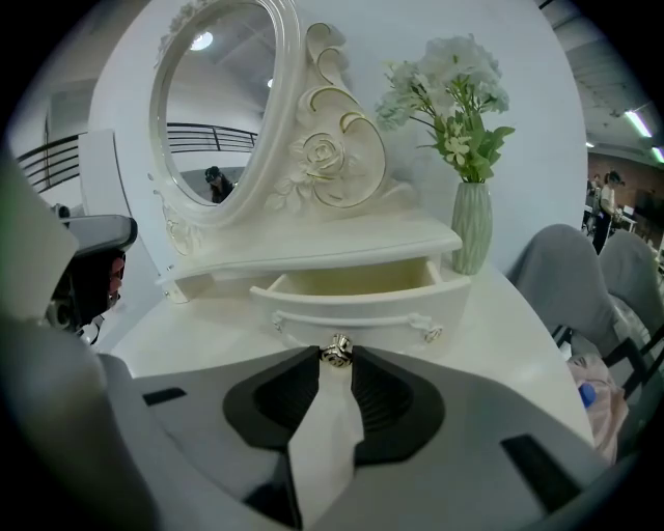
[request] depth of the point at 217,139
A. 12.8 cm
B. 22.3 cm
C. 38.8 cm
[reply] B
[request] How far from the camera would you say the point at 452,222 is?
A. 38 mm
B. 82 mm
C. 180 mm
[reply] C
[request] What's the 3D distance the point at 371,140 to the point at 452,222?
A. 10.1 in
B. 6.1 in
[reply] B
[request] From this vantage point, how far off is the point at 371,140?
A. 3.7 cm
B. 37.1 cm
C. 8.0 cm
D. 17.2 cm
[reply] D
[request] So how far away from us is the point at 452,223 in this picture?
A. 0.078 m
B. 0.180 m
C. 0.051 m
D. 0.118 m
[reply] B
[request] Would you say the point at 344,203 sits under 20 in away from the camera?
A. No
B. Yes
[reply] B
